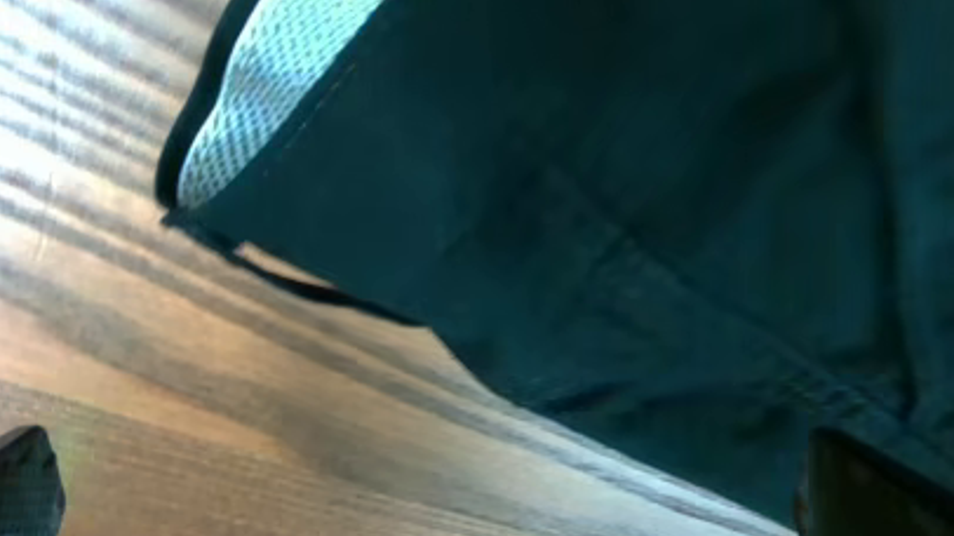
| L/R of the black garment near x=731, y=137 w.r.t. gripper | Right |
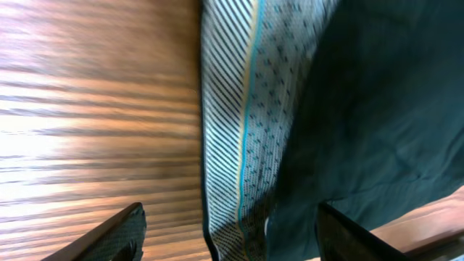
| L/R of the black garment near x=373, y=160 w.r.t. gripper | Right |
